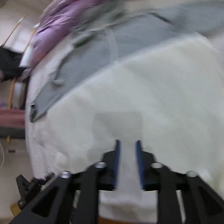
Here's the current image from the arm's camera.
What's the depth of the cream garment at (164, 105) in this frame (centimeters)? The cream garment at (164, 105) is at a depth of 20.9 cm.
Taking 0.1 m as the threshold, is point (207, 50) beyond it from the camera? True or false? True.
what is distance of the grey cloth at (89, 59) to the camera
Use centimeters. The depth of the grey cloth at (89, 59) is 35.3 cm.
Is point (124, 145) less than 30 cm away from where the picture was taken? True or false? True.
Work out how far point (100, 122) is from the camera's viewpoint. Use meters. In this image, the depth of point (100, 122) is roughly 0.289 m.
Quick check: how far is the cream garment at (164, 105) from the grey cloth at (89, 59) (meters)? Measured in 3D, the distance from the cream garment at (164, 105) to the grey cloth at (89, 59) is 0.284 m.
